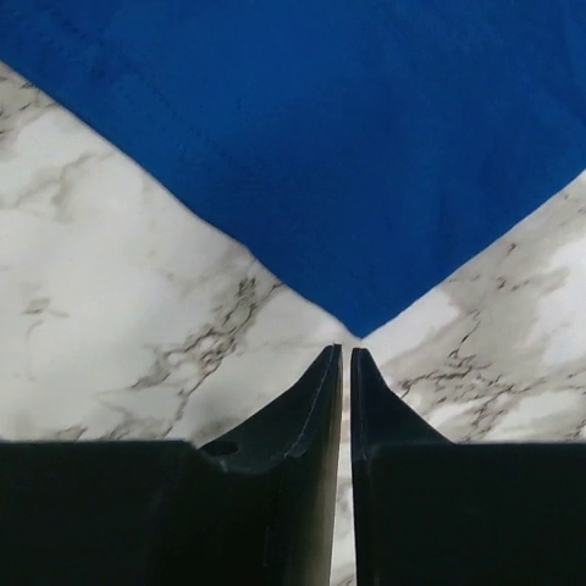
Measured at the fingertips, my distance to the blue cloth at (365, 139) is 66mm.
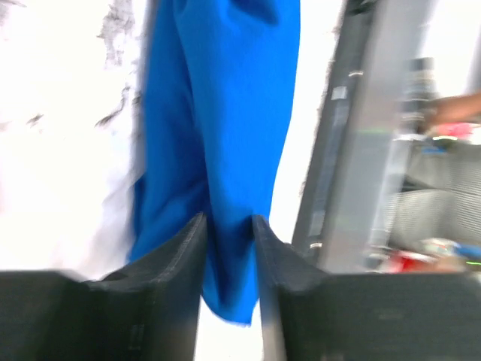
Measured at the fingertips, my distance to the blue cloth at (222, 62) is 76mm.
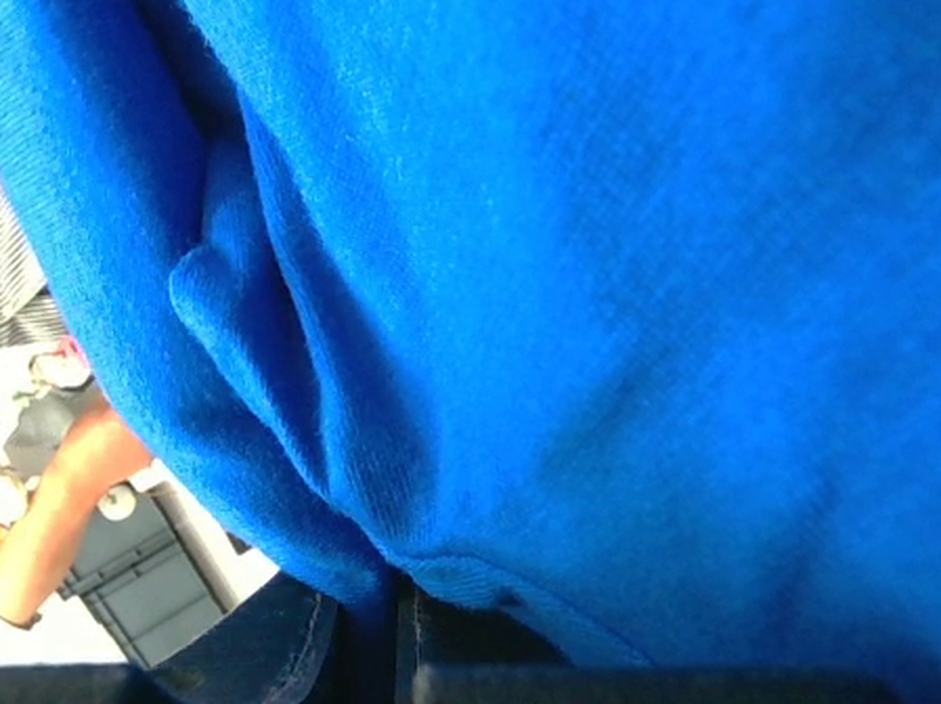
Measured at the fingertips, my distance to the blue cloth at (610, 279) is 83mm.
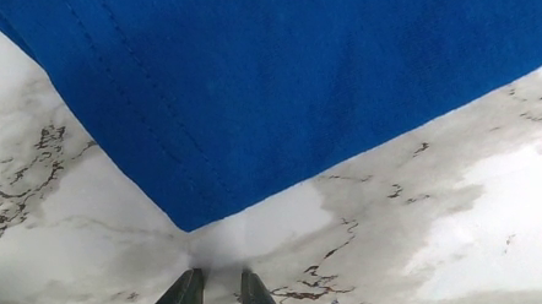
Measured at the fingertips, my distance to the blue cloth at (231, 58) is 70mm.
